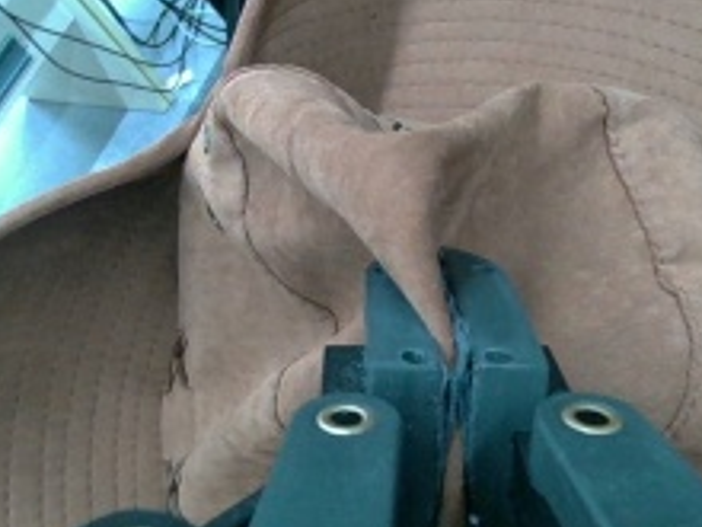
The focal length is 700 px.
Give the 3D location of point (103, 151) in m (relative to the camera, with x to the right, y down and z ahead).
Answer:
(-0.629, -0.284, 1.767)

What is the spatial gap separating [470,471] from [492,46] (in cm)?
15.9

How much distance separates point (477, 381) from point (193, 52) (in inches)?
70.78

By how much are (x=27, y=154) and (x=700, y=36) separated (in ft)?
6.369

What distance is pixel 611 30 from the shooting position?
199mm

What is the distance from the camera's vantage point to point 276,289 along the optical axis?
0.451 ft

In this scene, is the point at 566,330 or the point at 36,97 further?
the point at 36,97

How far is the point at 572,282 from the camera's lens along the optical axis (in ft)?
0.437

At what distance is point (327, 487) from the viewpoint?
0.062 m

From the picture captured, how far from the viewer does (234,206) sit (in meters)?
0.132

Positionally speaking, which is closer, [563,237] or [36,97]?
[563,237]

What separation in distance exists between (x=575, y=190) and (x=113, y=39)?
1590 mm

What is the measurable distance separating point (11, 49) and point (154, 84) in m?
0.367

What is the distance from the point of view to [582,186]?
0.140 meters

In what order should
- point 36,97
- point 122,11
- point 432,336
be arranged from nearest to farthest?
point 432,336 → point 122,11 → point 36,97

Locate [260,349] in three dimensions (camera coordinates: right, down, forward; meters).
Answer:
(-0.019, 0.018, 0.144)

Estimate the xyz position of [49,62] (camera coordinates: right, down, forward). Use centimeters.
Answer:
(-63.1, -42.1, 145.3)

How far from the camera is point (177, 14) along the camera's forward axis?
1660mm

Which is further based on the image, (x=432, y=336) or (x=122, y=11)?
(x=122, y=11)

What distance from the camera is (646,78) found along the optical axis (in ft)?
0.643

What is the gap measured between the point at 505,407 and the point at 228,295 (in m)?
0.077

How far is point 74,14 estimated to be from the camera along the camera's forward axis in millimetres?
1451

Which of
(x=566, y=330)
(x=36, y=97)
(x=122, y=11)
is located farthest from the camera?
(x=36, y=97)
